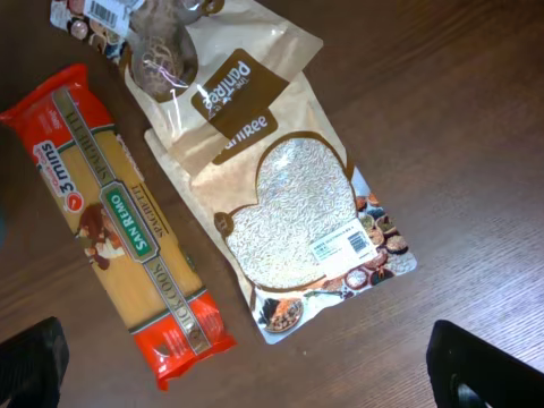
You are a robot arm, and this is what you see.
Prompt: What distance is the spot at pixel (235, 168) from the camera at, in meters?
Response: 0.339m.

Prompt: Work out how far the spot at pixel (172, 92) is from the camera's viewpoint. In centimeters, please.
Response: 31.6cm.

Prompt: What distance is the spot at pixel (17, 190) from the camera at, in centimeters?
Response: 36.8cm.

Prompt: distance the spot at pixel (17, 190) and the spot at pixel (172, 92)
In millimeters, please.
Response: 206mm.

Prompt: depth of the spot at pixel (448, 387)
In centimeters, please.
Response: 8.8cm.

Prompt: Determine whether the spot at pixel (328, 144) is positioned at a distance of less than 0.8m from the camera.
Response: Yes.

